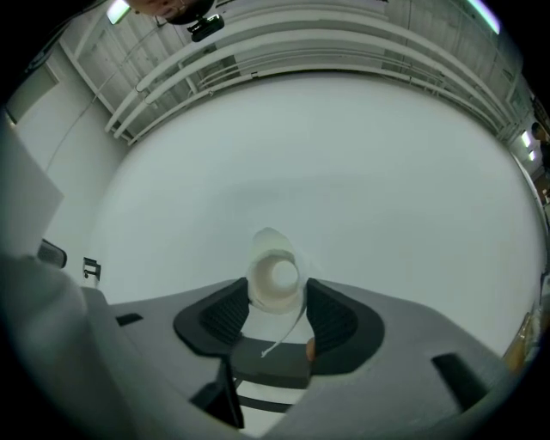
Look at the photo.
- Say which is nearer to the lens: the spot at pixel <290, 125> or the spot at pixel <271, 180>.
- The spot at pixel <271, 180> is closer.
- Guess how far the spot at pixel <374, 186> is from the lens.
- It's 24.2 cm away.
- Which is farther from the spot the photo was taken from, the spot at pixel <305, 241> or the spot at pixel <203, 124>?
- The spot at pixel <203, 124> is the farther one.
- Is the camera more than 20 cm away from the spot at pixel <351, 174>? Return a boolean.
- true
